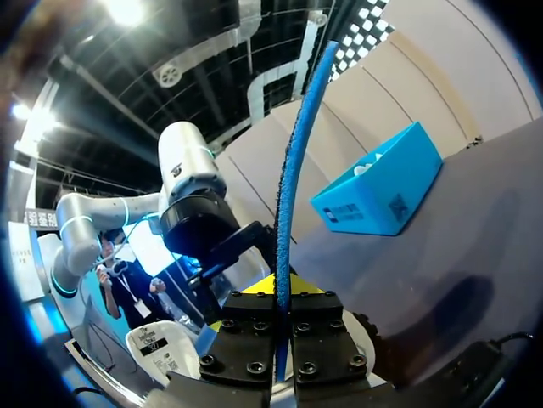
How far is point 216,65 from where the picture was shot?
10.058 feet

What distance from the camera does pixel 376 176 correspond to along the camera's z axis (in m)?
0.297

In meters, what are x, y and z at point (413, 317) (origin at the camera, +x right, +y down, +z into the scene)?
(0.140, 0.117, 0.128)

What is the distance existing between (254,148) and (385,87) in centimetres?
187.5

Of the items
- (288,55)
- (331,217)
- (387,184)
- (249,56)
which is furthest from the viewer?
(288,55)

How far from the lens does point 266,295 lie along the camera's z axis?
7.5 cm

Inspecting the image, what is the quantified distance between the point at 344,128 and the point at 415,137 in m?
1.930

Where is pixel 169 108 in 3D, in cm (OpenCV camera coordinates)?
(-300.7, -263.8, 342.9)

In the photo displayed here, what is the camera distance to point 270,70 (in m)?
3.866

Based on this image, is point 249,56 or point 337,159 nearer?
point 337,159

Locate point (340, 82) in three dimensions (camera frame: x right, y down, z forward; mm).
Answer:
(747, -1655, 1837)

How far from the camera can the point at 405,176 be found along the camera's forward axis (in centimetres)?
30.9

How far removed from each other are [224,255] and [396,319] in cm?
21.7

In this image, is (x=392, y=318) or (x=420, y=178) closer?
(x=392, y=318)

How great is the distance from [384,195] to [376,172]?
4.6 centimetres

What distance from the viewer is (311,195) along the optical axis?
1811 millimetres

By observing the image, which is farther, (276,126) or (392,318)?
(276,126)

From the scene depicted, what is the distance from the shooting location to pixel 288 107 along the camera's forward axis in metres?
1.832

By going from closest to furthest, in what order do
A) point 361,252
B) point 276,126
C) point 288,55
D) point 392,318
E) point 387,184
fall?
point 392,318, point 387,184, point 361,252, point 276,126, point 288,55

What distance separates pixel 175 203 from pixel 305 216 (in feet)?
5.681

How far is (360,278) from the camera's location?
0.276m

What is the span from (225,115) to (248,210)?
14.359 feet

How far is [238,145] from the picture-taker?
1875 mm
